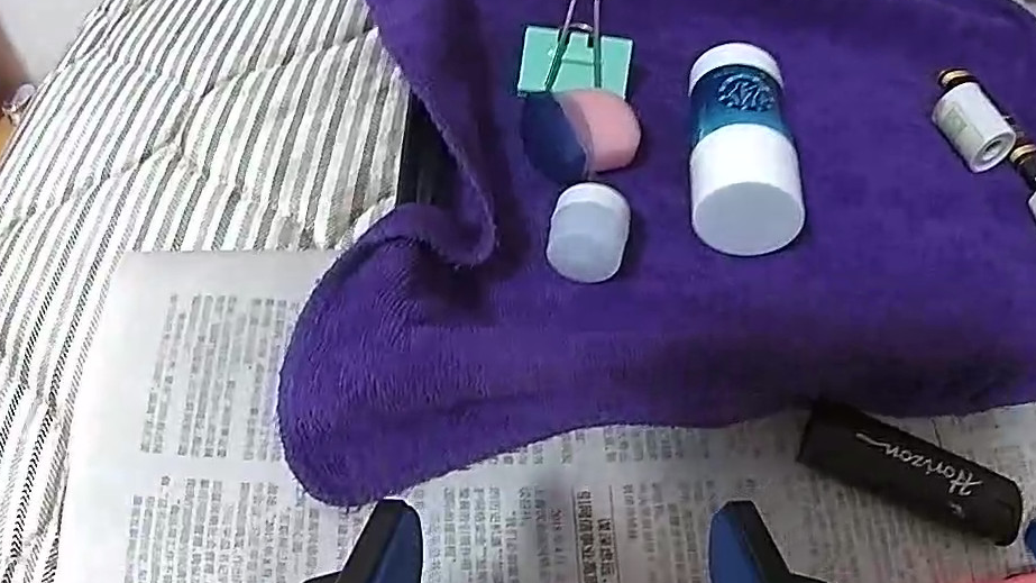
After swapping the bare printed newspaper at (x=217, y=416) with the small white cap at (x=588, y=231), is the small white cap at (x=588, y=231) on the right or left side of the bare printed newspaper at (x=217, y=416), as seen by the camera?

left

Which edge should a side-to-side scan start from, right or left, if the small white cap at (x=588, y=231) is meant to come after the bare printed newspaper at (x=217, y=416)?

left

